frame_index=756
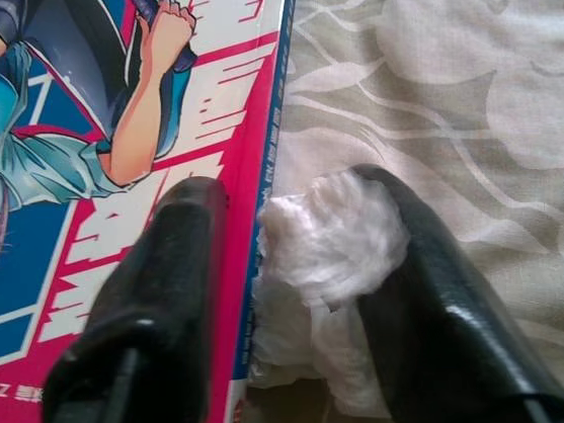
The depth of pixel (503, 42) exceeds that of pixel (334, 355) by 0.039 m.
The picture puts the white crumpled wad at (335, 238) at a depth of 0.084 m.
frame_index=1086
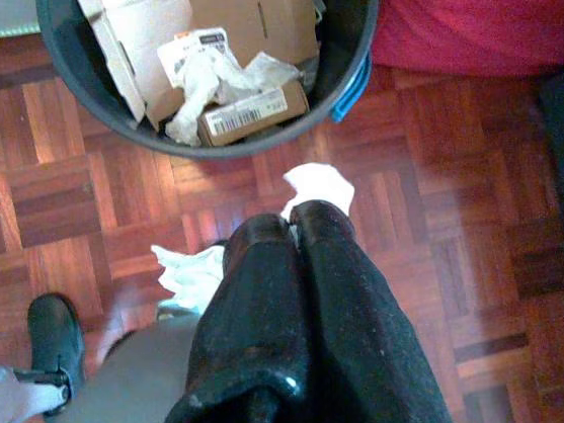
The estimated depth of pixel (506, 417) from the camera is 0.700 m.
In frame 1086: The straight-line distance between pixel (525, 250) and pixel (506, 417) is 0.285 m.
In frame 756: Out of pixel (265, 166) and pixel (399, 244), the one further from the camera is pixel (265, 166).
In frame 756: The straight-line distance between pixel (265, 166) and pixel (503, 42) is 0.082 m.
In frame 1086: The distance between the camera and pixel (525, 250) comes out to 0.686 m.
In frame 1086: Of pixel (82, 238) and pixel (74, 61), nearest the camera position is pixel (74, 61).
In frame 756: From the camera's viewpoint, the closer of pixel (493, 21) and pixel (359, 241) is pixel (359, 241).
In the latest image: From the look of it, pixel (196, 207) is 0.646 m from the camera.
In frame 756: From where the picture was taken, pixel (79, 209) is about 0.120 m away.
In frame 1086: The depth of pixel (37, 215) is 0.632 m.
